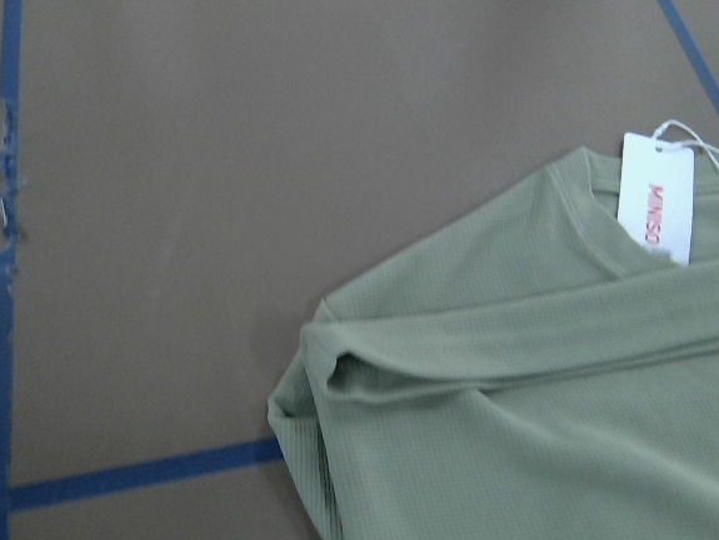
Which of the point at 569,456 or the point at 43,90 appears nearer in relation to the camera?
the point at 569,456

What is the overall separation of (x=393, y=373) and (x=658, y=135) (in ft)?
0.690

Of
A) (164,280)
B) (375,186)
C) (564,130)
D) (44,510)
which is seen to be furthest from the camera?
(564,130)

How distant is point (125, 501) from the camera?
23.5 cm

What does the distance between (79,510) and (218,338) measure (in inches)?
3.36

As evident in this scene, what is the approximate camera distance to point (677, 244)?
298mm

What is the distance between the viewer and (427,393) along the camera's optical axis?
25.5cm

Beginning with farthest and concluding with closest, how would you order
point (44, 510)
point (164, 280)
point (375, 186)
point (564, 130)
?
point (564, 130) > point (375, 186) > point (164, 280) > point (44, 510)

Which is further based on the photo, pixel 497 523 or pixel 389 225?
pixel 389 225

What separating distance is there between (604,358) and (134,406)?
0.211 metres

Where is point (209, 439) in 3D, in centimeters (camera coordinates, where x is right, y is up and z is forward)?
(-6.3, -7.1, 24.6)

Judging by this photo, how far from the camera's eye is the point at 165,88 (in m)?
0.313

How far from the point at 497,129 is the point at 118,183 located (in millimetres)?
200

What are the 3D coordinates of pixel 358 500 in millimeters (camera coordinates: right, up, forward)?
(0, -95, 239)

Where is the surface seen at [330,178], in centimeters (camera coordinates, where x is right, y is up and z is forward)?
(-1.5, 4.7, 29.9)

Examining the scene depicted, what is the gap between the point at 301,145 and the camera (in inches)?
12.04

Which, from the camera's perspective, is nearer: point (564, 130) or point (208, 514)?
point (208, 514)

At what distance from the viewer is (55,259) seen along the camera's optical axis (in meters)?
0.271

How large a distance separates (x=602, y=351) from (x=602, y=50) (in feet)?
0.632

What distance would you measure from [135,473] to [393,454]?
0.347 feet

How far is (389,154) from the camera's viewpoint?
1.007 ft

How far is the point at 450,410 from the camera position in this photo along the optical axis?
0.255 meters

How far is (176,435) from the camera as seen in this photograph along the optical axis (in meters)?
0.246
